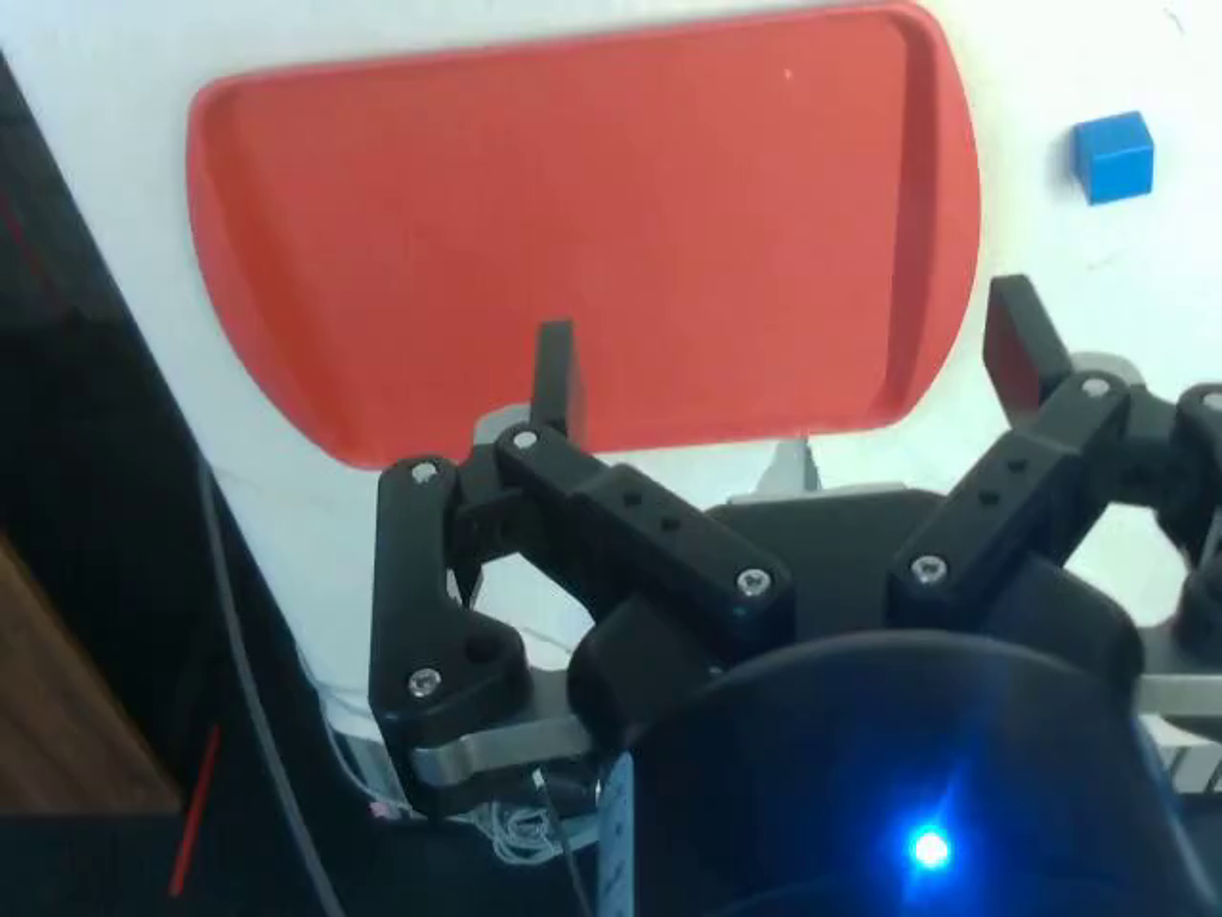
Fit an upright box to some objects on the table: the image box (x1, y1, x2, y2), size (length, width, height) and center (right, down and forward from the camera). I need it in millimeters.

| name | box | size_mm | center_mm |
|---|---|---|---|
| blue cube | [1073, 111, 1155, 206] | [30, 28, 28] | [237, -143, 557] |

